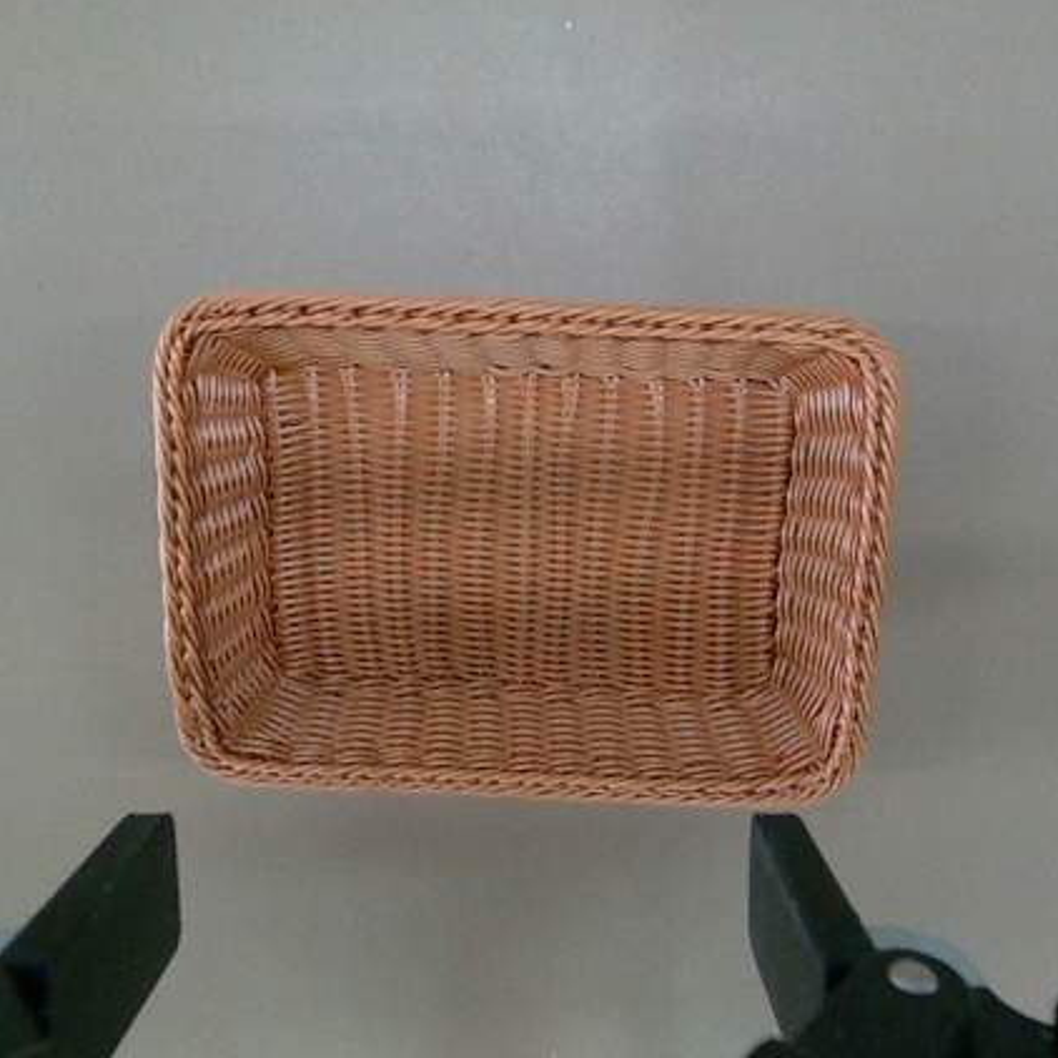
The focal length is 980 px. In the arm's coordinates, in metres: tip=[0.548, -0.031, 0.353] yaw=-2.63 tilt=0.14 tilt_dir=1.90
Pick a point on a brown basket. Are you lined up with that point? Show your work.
Brown basket: pixel (555, 550)
Spot straight below the gripper: (524, 433)
Offset right in the picture ≈ 0.016 m
Offset up in the picture ≈ -0.064 m
Picture right, in the arm's axes = (cos(yaw), sin(yaw)) = (cos(-2.63), sin(-2.63)) = (-0.872, -0.490)
Picture up, in the arm's axes = (-sin(yaw), cos(yaw)) = (0.490, -0.872)
Move = offset right · picture right + offset up · picture up = 0.016 · (-0.872, -0.490) + (-0.064) · (0.490, -0.872) = (-0.045, 0.048) m
Target = tip + move = (0.548, -0.031) + (-0.045, 0.048) = (0.503, 0.017) m
Distance to move = √((-0.045)² + 0.048²) = 0.066 m
Lined up (within 0.02 m)? 0.066 ≥ 0.02, so no
